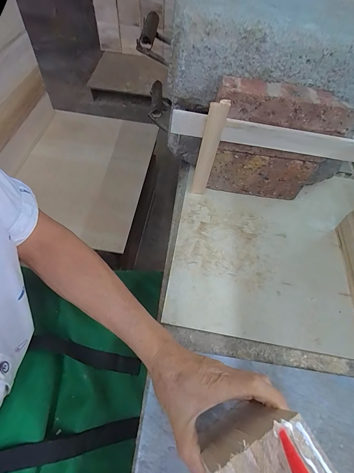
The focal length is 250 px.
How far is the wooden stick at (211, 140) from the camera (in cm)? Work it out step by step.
Endpoints: (221, 99), (195, 193)
Real span ≈ 16.7 cm
Span in the image = √((221 − 195)² + (193 − 99)²) = 98 px
Depth = focal length × real span / span in the image = 250 × 16.7 / 98 = 42.6 cm
